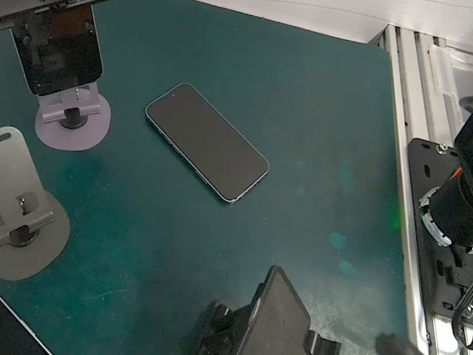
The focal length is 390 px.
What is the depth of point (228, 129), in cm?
46.3
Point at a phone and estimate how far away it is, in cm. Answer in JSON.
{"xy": [198, 131], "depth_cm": 45.7}
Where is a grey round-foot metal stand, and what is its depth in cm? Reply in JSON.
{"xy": [14, 263], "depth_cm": 35.7}
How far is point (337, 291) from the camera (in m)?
0.379
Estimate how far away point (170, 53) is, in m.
0.528
